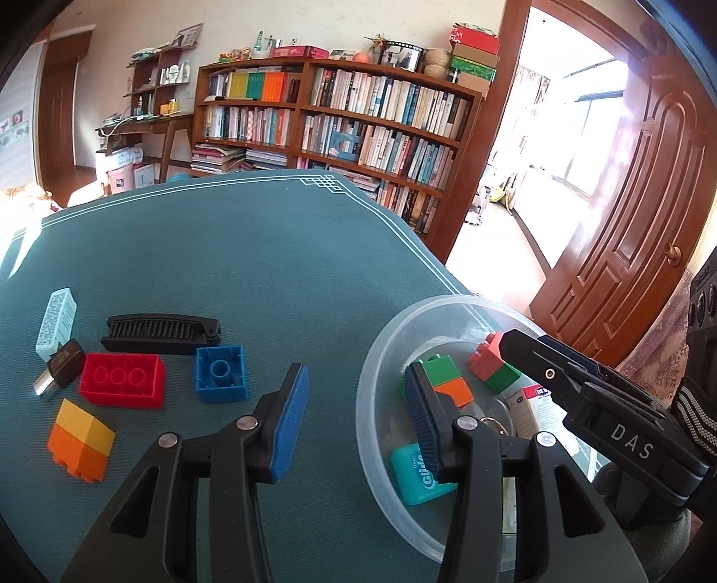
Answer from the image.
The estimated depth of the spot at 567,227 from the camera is 2.176 meters.
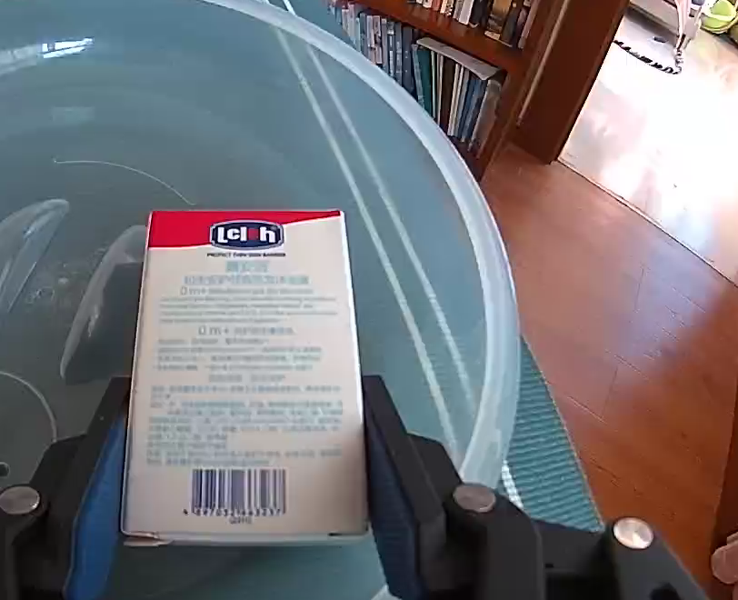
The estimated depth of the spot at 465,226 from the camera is 0.141 meters.
